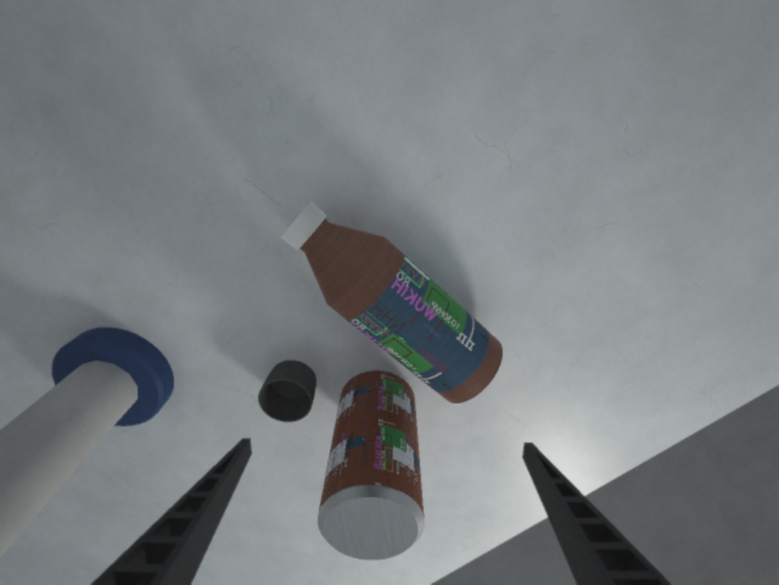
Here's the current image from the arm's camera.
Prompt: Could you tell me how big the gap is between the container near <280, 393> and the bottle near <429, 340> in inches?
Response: Approximately 2.9 in.

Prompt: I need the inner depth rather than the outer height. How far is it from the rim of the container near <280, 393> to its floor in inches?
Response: Approximately 1.0 in.

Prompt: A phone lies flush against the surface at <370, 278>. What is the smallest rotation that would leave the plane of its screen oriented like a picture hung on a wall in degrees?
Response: Approximately 66°.

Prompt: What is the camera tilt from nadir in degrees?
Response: Approximately 24°.

